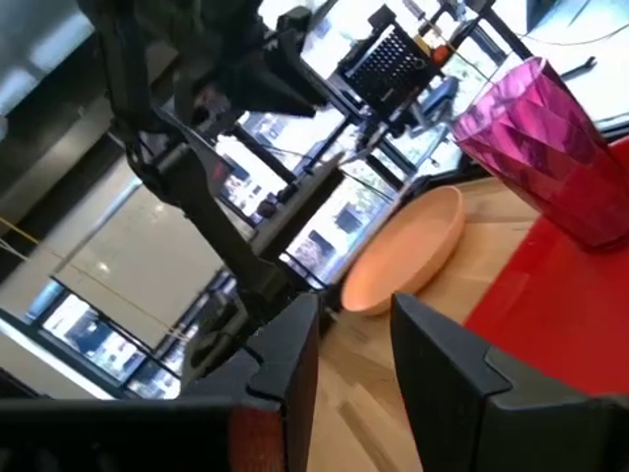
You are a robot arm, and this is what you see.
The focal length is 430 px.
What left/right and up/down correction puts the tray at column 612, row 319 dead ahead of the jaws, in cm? 20.7 cm to the right, then 11.2 cm down
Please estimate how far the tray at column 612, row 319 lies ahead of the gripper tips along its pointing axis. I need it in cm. Around 17.5 cm
